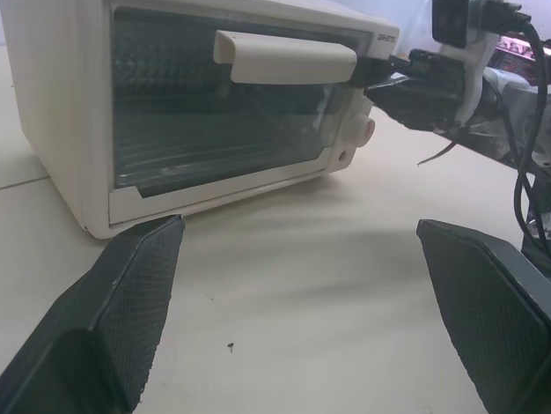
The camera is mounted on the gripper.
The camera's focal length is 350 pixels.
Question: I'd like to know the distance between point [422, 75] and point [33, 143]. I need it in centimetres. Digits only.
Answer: 31.8

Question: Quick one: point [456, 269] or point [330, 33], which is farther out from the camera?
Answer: point [330, 33]

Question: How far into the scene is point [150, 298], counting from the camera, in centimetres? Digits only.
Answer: 7.6

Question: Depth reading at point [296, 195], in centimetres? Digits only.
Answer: 37.7

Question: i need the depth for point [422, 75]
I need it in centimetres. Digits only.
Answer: 27.8

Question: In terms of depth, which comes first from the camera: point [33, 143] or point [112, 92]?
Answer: point [112, 92]

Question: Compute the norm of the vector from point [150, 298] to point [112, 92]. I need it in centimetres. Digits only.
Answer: 14.8

